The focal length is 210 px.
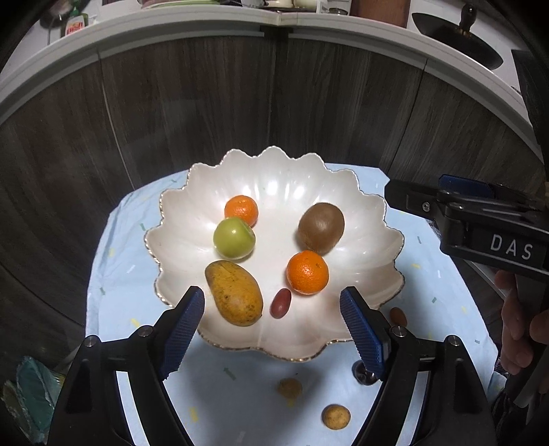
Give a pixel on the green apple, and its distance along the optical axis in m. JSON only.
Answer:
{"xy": [234, 237], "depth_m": 0.220}

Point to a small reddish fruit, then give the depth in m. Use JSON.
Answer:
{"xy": [398, 315], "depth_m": 0.206}

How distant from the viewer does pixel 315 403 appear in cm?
15.4

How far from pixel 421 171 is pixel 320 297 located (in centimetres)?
37.8

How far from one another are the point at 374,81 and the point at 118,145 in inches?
21.32

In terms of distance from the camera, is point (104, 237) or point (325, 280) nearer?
point (325, 280)

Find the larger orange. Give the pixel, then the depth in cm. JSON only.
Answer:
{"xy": [307, 272], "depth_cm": 20.5}

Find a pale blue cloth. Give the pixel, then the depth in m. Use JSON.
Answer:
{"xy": [116, 281], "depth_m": 0.212}

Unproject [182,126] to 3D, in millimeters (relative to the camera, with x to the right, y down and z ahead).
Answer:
(-198, -236, 396)

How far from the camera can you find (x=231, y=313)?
0.175 meters

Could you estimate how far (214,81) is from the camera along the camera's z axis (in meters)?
0.377

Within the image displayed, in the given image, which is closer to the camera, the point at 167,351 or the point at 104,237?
the point at 167,351

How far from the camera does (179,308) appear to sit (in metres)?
0.089

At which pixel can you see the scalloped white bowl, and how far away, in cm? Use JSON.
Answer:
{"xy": [363, 219], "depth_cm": 26.5}

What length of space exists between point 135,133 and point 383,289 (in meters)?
0.477

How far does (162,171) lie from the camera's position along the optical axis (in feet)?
1.401

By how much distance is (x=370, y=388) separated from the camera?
0.160m

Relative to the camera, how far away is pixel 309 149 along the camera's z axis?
0.562 metres

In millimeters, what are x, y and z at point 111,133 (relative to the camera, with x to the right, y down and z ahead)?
(-300, -185, 276)

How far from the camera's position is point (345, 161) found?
504 mm

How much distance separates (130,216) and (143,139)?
178 mm

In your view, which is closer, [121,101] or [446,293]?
[446,293]
